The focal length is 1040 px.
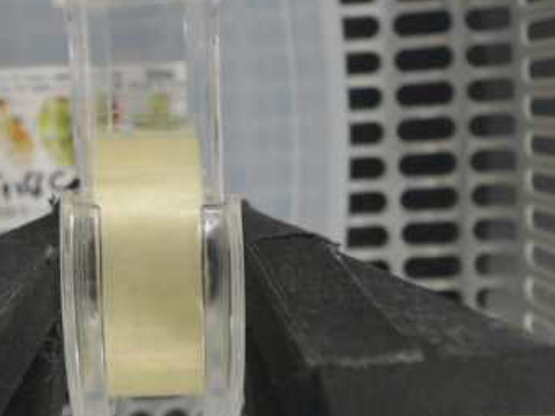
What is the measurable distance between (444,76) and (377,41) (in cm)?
3.1

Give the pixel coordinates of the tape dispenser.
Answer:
(144, 45)

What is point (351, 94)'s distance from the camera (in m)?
0.43

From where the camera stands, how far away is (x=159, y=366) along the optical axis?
143 millimetres

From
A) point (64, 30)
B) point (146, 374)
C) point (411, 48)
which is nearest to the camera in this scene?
point (146, 374)

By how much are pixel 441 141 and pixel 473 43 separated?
42 mm

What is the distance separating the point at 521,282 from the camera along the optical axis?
43.2cm

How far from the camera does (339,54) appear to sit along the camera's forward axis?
345 millimetres

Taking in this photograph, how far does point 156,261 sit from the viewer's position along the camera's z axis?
0.14 metres

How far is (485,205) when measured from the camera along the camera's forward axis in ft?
1.46

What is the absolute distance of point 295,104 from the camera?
345 mm

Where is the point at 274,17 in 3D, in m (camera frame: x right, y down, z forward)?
(-0.001, -0.062, 0.341)

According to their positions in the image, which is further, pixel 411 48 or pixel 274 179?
pixel 411 48

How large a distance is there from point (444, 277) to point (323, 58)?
0.473 ft

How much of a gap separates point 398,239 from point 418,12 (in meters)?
0.09

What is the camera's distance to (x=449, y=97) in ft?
1.43

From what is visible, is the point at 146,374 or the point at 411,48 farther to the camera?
the point at 411,48

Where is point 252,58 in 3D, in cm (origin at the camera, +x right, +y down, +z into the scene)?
(-0.8, -4.9, 34.2)
